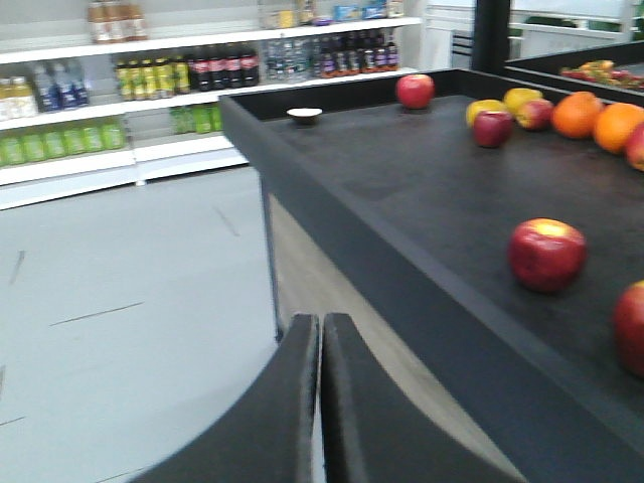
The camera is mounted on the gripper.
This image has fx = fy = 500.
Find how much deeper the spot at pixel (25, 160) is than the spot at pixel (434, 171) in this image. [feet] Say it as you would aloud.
Six feet.

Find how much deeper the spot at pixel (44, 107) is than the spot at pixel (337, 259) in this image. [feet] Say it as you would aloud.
Six feet.

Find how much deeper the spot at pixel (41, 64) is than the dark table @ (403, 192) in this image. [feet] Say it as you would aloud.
Six feet.

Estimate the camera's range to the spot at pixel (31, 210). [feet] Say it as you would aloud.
Nine feet.

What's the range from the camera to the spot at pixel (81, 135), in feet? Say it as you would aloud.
Nine feet.

